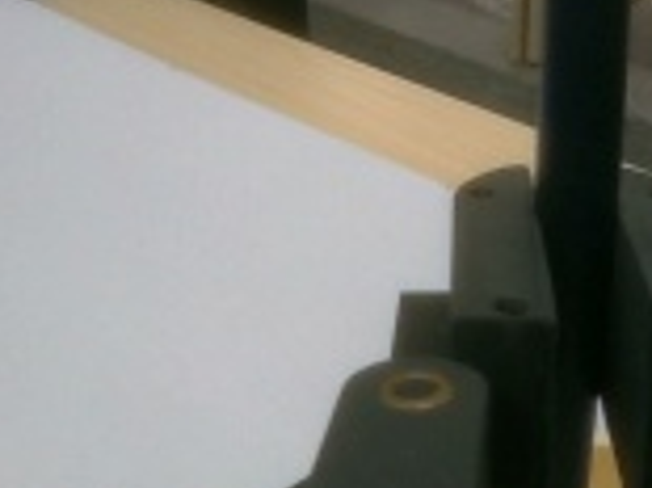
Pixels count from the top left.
[request] If I'm looking through this camera, how far away is the stick @ [582, 98]? Round it. Say it as you would aloud.
[reply] eight centimetres
[request] If I'm looking through this camera, how far away is the spot at [342, 18]? Round it. Say it as you would aloud.
[reply] one hundred ninety-eight centimetres
[request] If I'm looking through this camera, how far away is the spot at [283, 191]? Round it. Say it as you would aloud.
[reply] forty-three centimetres
[request] If I'm looking through this camera, how far away is the spot at [241, 359]? Round it. Say it as you would aloud.
[reply] thirty-five centimetres
[request] If I'm looking through this camera, how far away is the spot at [351, 254]? Round it. Say it as you would aloud.
[reply] thirty-nine centimetres
